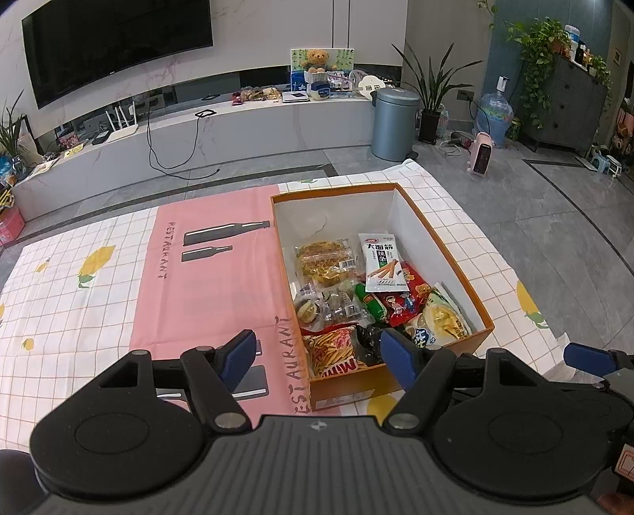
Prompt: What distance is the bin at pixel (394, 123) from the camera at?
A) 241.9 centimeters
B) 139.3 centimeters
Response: B) 139.3 centimeters

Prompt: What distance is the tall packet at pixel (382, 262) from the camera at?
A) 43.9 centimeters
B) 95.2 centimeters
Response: A) 43.9 centimeters

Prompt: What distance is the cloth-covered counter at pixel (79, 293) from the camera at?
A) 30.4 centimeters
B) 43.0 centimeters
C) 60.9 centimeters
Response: B) 43.0 centimeters

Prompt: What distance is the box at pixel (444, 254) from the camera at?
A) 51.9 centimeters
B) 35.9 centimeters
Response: B) 35.9 centimeters

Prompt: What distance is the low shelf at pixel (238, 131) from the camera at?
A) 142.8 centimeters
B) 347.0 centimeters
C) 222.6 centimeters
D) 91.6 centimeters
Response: A) 142.8 centimeters

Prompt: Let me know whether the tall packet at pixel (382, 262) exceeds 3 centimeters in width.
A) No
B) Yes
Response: B) Yes

